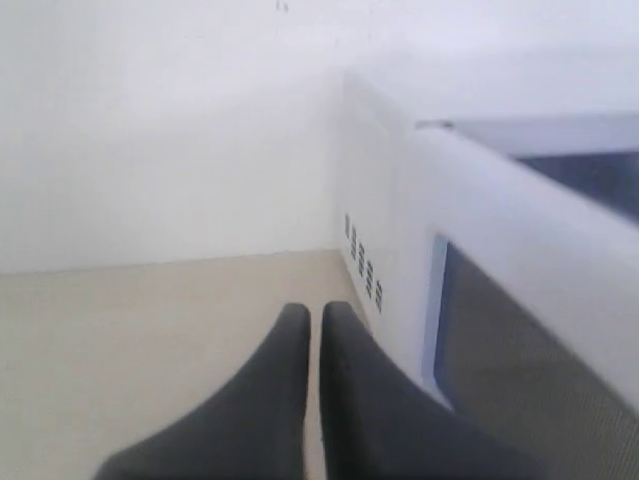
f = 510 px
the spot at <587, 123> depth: 0.377 meters.
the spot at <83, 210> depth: 0.596 meters.
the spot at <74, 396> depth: 0.439 meters.
